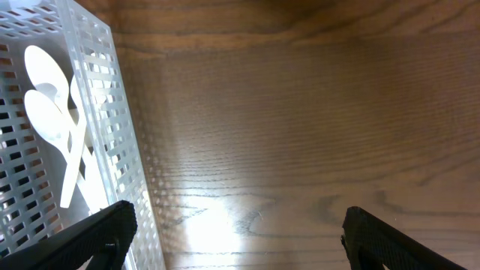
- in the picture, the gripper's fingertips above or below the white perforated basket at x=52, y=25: below
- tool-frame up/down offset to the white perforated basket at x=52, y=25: up: 2.8 in
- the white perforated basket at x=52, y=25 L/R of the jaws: left
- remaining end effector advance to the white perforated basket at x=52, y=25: 7.1 in
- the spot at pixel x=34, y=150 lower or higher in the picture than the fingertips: higher
